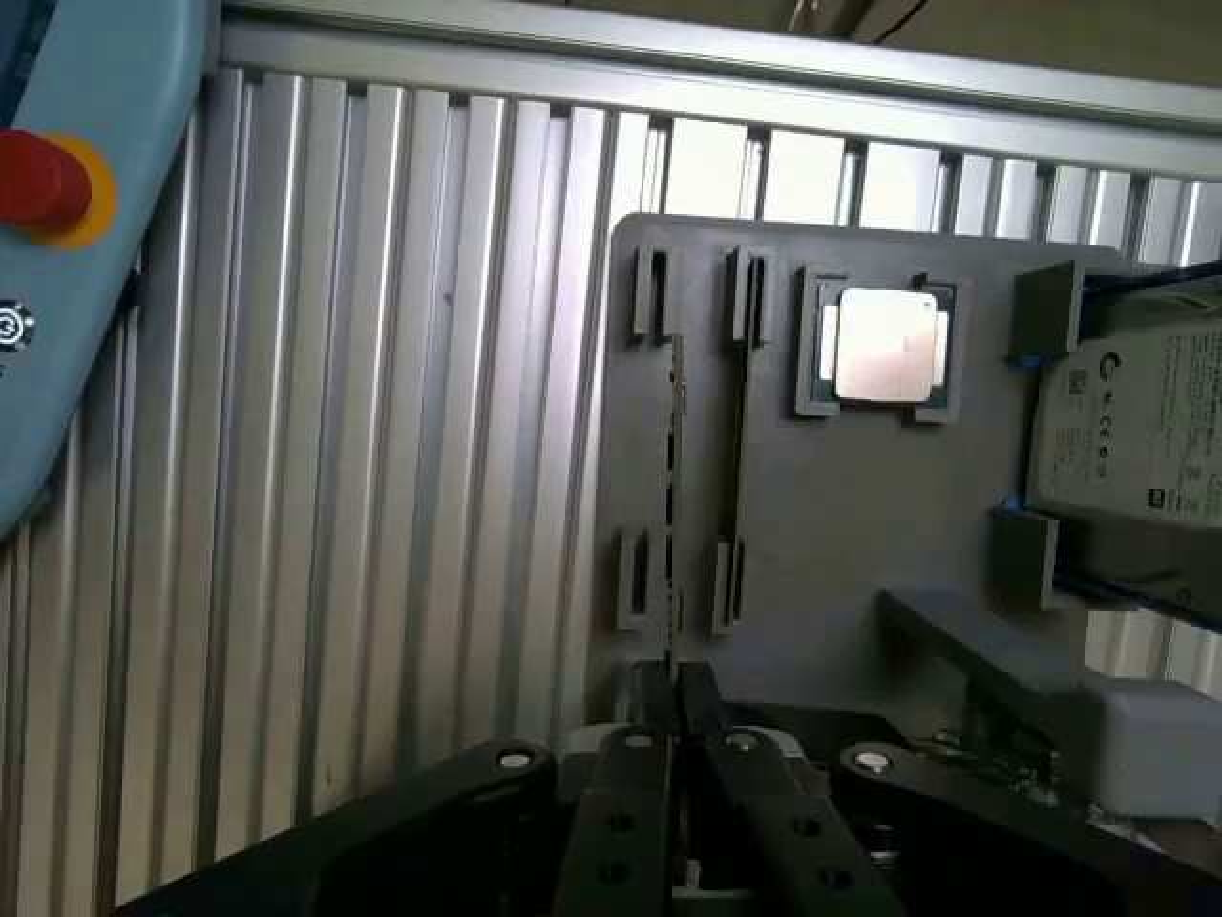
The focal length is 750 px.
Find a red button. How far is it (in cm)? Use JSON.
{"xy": [44, 180], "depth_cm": 23.0}
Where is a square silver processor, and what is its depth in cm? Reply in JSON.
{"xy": [881, 335], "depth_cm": 28.3}
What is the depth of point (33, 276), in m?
0.25
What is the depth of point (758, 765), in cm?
10.1
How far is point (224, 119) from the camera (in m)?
0.29
